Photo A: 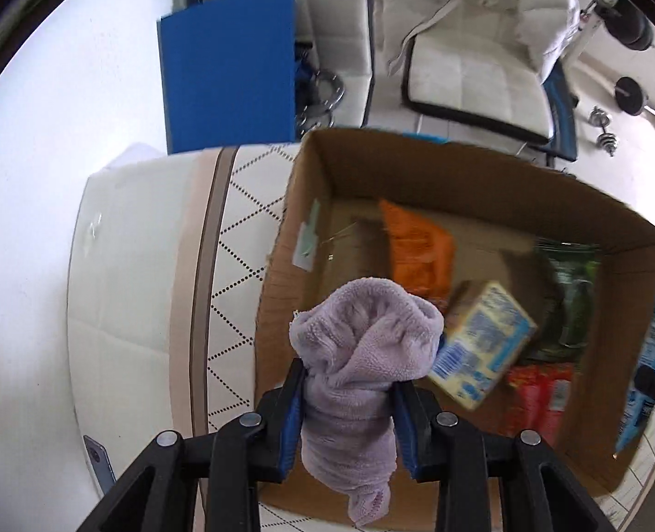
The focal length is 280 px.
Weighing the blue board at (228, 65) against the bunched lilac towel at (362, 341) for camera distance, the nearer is the bunched lilac towel.
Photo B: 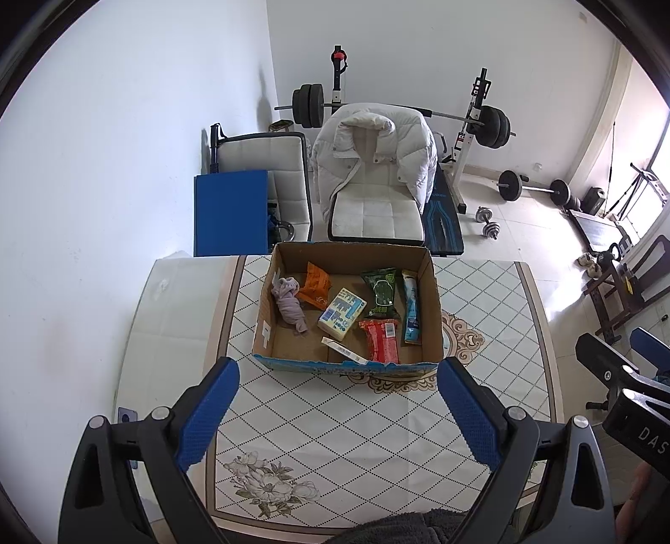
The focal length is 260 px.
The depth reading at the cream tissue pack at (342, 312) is 52.7 cm.
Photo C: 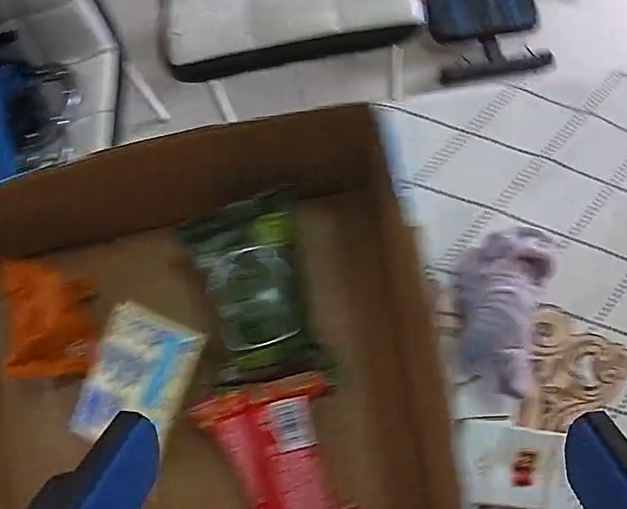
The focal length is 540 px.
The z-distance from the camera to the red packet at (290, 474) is 30.9 cm.
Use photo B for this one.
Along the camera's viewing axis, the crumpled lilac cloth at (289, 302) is 52.8 cm out.
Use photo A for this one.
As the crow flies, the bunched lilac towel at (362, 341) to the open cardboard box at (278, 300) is 9.2 cm.
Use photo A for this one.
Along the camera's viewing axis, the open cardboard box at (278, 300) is 17.3 cm out.
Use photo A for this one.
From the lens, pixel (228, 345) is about 27.1 cm away.
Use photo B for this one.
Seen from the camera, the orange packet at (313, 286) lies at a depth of 55.6 cm.
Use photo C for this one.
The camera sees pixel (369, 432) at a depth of 34.2 cm.
